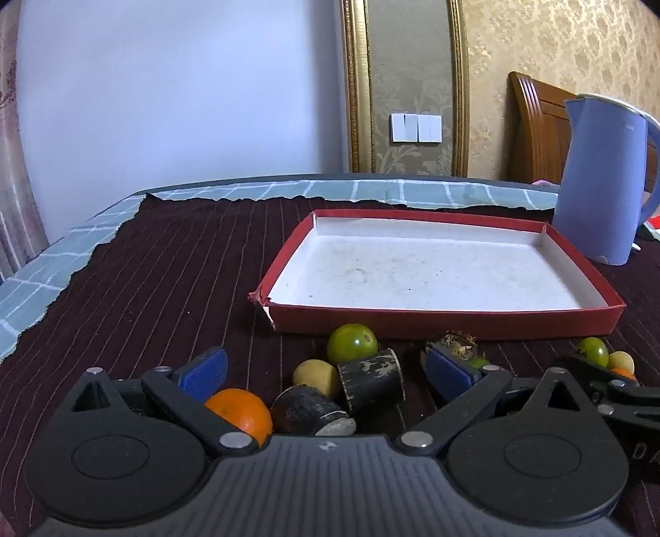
Distance of point (549, 272) from the lens? Tell me briefly.
It's roughly 29.1 centimetres from the lens.
Is point (521, 317) more in the foreground than point (361, 39)?
Yes.
Determine the distance from point (549, 272) to point (361, 39). Tell me briefly.
79.3 centimetres or so.
Report the depth value at point (231, 288). Tell me briefly.
Point (231, 288) sits about 30.7 centimetres away.
